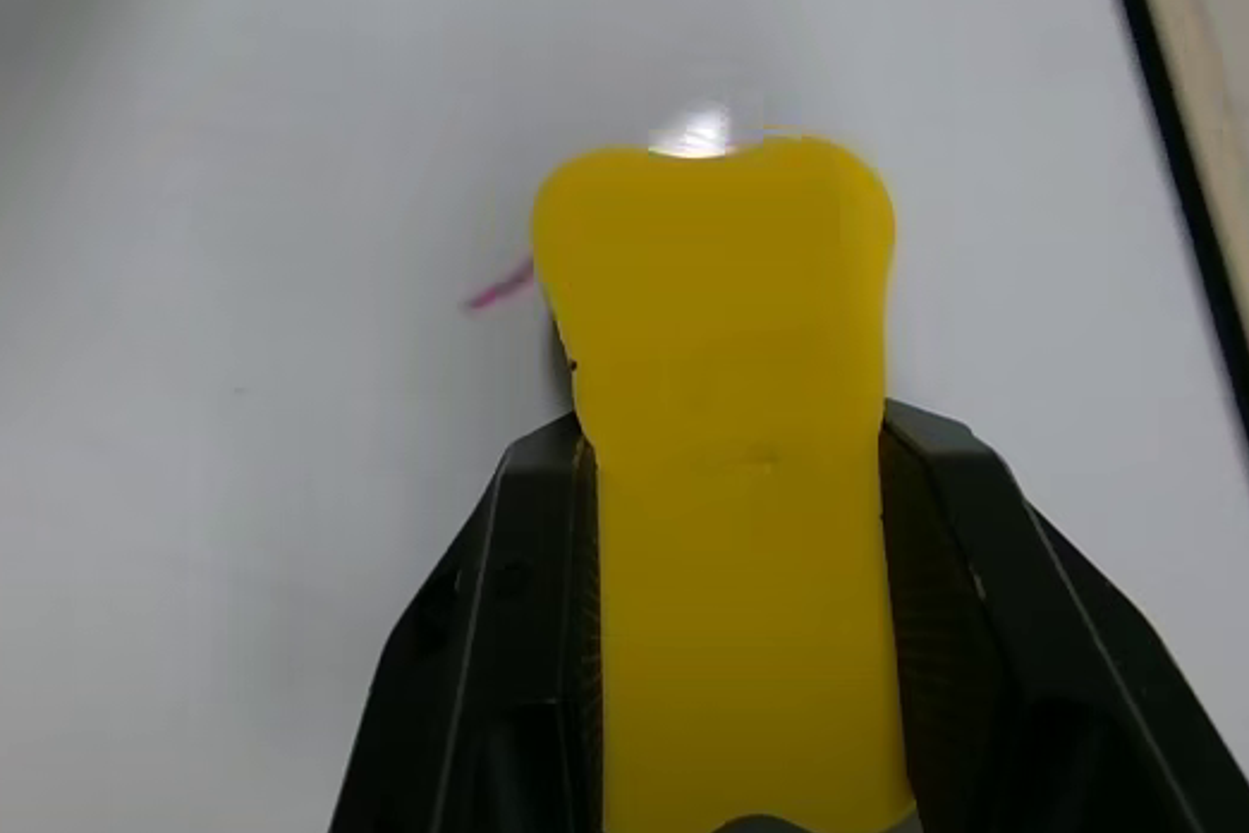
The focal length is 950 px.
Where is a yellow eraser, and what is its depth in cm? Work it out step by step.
Location: (714, 286)
Endpoints: (708, 160), (747, 815)
Size in pixels = √((747 − 708)² + (815 − 160)²) = 656 px
Physical size ≈ 5.9 cm
Distance = focal length × physical size ÷ size in pixels = 950 × 5.9 ÷ 656 = 8.5 cm
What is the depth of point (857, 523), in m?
0.09
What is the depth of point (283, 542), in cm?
10.4
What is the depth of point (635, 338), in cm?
8.9
